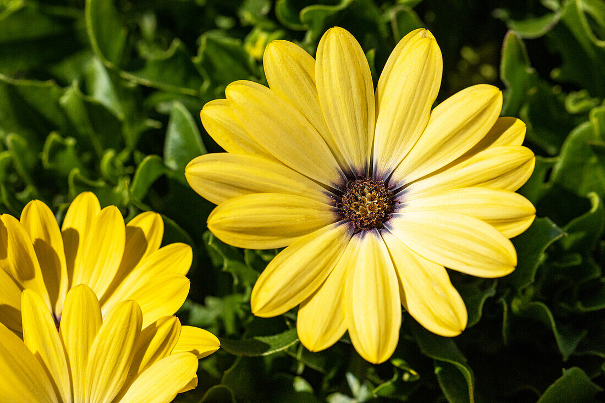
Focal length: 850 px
<question>What depth does the camera see the green leaf at x=515, y=73 at?</question>
<answer>204 mm</answer>
<question>how far between the spot at pixel x=317, y=101 and the green leaf at x=515, y=73</question>
<answer>67 mm</answer>
<question>Estimate the distance from the camera to the yellow petal at x=247, y=178.</question>
<answer>152 mm</answer>
